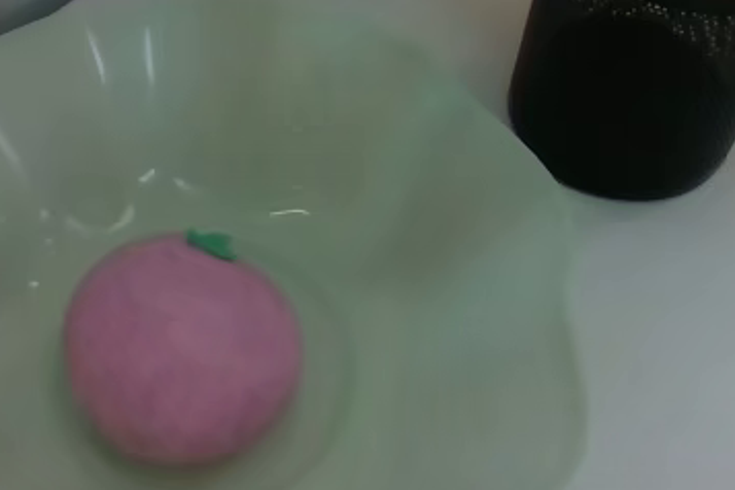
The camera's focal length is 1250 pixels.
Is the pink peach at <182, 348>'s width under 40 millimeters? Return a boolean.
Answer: False
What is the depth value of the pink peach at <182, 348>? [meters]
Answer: The range from the camera to the pink peach at <182, 348> is 0.334 meters.
